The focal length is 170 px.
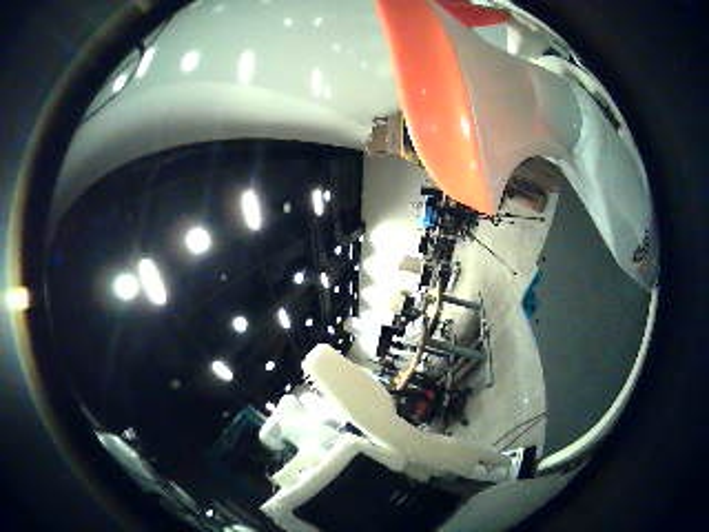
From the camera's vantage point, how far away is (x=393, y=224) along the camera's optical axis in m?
5.98

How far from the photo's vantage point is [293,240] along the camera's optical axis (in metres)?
4.18

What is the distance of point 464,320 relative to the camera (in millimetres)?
2492

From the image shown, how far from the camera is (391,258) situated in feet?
20.64

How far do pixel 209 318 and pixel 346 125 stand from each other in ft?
13.98

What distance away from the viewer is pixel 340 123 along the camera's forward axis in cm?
203.0

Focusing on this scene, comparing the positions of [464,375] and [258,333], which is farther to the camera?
[258,333]

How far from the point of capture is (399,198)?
5591 mm

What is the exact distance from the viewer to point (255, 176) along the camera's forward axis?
2.89 m

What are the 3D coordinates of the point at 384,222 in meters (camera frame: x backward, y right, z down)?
(-6.187, 1.193, -1.542)

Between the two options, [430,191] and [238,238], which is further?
[430,191]

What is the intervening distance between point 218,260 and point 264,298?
147.8 cm

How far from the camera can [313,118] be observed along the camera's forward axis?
1.79 m

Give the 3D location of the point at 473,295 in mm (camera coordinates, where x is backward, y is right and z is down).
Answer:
(-2418, 2014, 540)

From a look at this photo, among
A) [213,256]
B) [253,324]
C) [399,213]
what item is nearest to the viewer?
[213,256]

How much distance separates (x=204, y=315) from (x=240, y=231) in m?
1.82

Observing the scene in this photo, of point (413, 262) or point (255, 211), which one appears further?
point (413, 262)

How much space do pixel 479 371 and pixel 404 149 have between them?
2.69 meters

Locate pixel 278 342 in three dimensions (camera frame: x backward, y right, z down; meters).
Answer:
(-4.310, -2.138, 2.260)

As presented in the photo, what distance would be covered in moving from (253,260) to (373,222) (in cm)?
459.6

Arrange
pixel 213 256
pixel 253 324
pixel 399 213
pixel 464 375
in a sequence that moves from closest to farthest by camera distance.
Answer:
pixel 464 375 < pixel 213 256 < pixel 253 324 < pixel 399 213

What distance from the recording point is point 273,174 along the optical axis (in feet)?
10.55

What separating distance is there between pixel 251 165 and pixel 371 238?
193.88 inches
